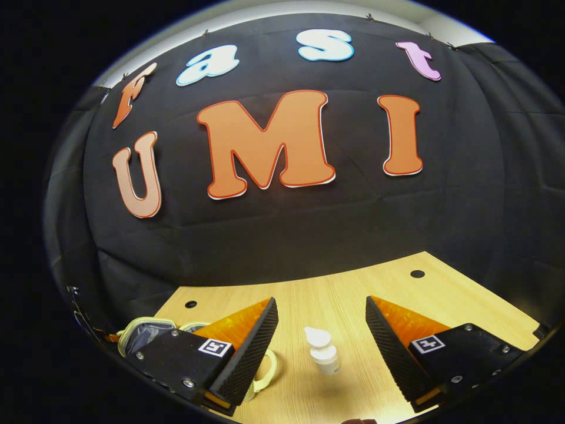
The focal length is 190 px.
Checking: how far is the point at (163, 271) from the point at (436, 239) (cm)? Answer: 113.1 cm.
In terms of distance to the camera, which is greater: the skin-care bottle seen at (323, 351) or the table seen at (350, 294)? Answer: The table.
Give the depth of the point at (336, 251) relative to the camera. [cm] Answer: 59.3 cm.
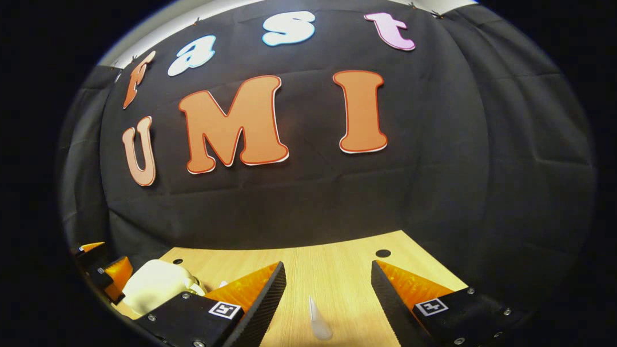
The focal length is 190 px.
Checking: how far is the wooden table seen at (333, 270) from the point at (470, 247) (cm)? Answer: 58.7 cm.
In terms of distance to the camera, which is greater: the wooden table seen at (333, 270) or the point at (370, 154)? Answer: The point at (370, 154).
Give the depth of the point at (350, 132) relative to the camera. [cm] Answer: 54.4 cm.
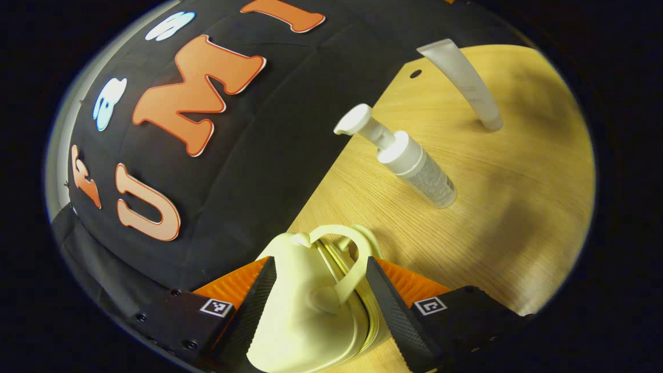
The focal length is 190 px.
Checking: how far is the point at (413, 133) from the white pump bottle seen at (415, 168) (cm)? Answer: 24.2 cm.
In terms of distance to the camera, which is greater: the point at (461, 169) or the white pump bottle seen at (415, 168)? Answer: The point at (461, 169).
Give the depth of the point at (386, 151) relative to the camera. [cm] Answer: 18.6 cm.
